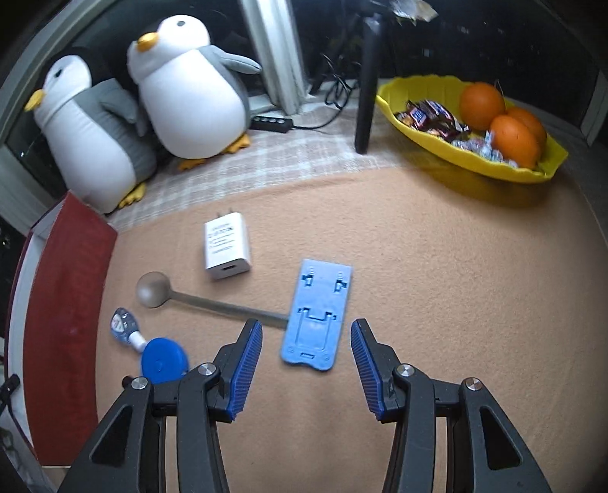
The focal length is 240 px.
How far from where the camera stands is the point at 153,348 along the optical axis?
0.157 meters

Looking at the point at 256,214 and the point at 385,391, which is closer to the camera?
the point at 385,391

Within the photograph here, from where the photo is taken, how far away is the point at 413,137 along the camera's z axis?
195 mm

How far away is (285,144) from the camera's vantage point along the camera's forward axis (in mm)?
273

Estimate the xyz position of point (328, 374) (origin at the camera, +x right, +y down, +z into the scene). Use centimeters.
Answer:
(1.7, 8.7, 14.4)

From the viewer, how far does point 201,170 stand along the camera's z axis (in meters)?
0.279

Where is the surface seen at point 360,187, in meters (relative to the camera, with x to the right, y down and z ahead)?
(0.054, -0.057, 0.218)

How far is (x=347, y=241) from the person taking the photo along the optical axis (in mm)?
192

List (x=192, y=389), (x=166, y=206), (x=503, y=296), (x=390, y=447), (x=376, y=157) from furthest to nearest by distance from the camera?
(x=166, y=206), (x=376, y=157), (x=503, y=296), (x=390, y=447), (x=192, y=389)

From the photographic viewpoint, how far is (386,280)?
171 mm

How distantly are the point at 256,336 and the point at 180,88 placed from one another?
0.259 meters

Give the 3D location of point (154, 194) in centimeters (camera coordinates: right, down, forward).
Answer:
(-20.9, -7.6, 27.9)

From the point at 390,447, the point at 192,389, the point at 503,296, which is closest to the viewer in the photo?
the point at 192,389

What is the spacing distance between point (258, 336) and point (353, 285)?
0.295 feet

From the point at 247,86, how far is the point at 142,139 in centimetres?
18.0

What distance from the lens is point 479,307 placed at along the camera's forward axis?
0.145 metres

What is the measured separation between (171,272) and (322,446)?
0.204 meters

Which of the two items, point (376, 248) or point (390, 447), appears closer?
point (390, 447)

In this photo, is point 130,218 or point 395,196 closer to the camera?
point 395,196

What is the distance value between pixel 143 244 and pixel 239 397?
0.799 feet

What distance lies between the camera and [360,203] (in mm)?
209

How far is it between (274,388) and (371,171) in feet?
0.703

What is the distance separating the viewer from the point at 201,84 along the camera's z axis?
0.197 meters
